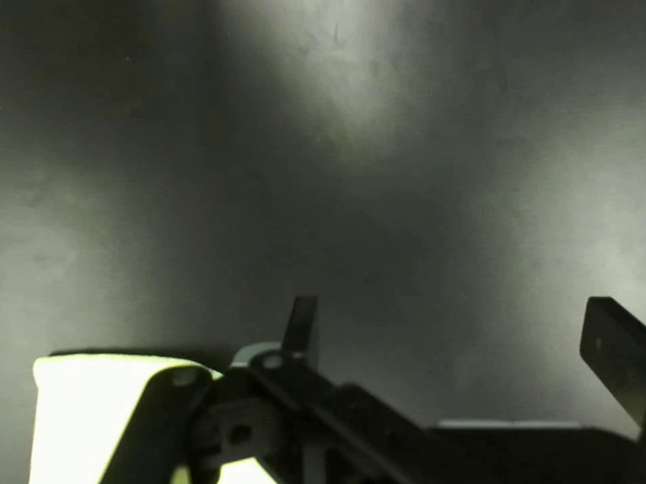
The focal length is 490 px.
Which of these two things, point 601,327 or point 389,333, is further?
point 389,333

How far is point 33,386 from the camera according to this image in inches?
16.71

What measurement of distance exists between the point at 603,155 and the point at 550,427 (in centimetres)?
33.6

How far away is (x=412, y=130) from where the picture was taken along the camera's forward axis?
14.83 inches

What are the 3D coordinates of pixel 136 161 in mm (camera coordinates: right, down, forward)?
(-145, -63, 399)

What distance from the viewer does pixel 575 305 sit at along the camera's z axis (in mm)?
375

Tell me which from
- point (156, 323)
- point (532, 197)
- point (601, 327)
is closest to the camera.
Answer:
point (601, 327)

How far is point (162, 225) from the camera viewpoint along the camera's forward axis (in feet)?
1.320

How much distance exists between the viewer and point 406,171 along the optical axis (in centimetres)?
38.0

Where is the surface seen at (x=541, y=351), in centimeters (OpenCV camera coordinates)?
(17.4, 8.8, 38.1)

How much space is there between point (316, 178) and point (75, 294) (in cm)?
21.6

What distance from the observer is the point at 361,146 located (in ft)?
1.253

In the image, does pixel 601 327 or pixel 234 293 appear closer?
pixel 601 327

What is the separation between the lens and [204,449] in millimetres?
109

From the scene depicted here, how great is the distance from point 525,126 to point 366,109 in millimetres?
122

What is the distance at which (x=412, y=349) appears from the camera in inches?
15.40

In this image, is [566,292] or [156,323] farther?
[156,323]

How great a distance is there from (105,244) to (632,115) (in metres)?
0.423

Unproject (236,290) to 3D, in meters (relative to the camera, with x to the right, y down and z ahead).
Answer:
(-0.069, 0.039, 0.401)

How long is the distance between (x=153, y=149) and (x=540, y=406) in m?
0.368

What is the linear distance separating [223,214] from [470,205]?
0.194 m

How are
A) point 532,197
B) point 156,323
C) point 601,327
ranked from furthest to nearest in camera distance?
point 156,323
point 532,197
point 601,327

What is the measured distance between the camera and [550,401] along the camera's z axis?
15.08 inches
